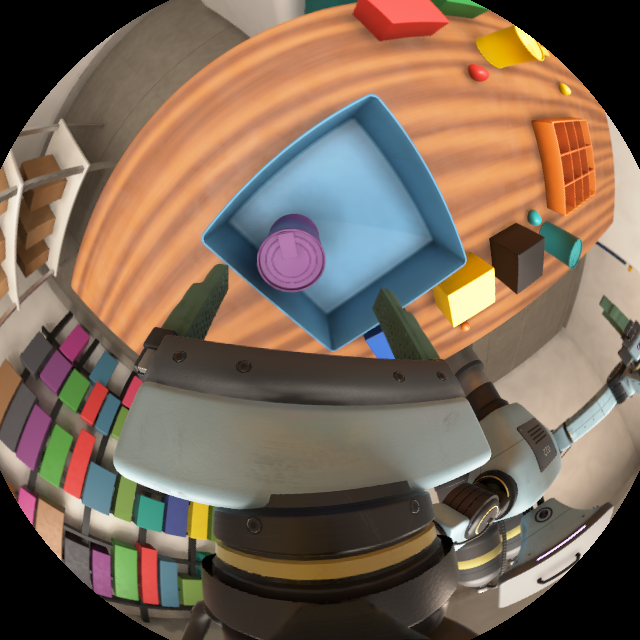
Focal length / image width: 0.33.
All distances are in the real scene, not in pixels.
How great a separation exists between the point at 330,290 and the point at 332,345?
7.9cm

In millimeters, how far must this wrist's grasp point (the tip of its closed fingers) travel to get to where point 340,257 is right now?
135

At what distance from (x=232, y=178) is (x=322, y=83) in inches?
6.13

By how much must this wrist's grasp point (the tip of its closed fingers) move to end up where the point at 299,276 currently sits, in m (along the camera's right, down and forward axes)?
(-0.009, -0.017, 0.045)

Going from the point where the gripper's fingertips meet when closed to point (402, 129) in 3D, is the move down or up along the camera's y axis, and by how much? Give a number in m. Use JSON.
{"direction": "up", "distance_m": 0.132}

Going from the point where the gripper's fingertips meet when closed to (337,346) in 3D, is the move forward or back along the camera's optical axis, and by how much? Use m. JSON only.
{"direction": "forward", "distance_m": 0.112}

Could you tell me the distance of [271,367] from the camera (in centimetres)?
6.0

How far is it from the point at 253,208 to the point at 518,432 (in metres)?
0.653

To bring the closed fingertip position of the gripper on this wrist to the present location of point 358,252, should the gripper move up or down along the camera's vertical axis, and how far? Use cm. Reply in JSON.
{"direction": "up", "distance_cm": 6.4}

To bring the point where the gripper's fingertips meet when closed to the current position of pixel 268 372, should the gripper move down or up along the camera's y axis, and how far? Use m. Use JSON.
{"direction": "down", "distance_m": 0.039}

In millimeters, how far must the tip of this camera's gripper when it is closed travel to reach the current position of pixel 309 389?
103

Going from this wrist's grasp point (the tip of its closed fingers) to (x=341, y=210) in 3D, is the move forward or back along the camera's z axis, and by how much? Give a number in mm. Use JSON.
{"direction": "forward", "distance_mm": 79}

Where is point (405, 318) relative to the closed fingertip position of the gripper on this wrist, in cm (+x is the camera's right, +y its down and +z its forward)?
(6.4, 2.3, -2.5)

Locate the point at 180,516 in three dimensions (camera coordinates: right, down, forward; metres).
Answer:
(-1.200, 1.690, 0.976)

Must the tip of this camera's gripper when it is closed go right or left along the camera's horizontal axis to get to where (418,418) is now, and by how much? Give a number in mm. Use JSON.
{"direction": "right", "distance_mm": 40}

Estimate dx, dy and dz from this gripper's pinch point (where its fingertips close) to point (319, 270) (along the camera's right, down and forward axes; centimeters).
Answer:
(1.0, -2.2, 4.4)

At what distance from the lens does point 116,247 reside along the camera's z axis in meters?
0.211

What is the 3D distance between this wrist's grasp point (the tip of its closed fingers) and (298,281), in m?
0.052

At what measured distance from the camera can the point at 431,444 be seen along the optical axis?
47 mm

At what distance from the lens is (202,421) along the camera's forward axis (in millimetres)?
41
